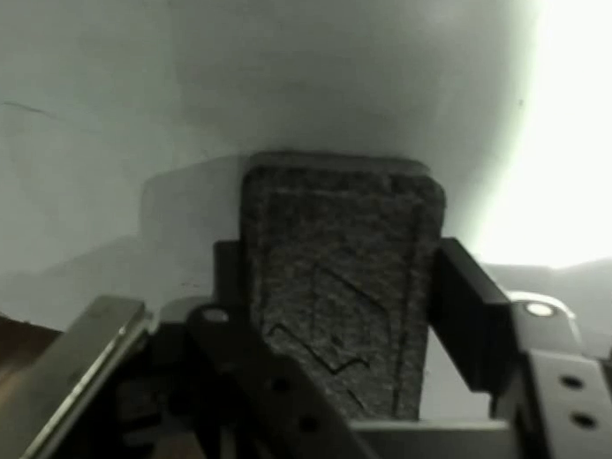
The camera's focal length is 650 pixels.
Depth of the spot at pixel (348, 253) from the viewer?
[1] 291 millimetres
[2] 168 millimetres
2

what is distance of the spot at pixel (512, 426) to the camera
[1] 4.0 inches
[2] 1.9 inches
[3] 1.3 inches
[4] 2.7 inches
1

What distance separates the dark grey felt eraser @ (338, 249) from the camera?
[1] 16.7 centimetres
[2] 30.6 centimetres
1

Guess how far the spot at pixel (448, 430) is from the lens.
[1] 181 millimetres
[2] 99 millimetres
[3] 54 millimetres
2

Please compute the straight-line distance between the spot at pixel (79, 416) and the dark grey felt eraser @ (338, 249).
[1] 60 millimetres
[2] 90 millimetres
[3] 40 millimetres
2

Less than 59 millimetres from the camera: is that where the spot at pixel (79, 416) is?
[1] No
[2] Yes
1

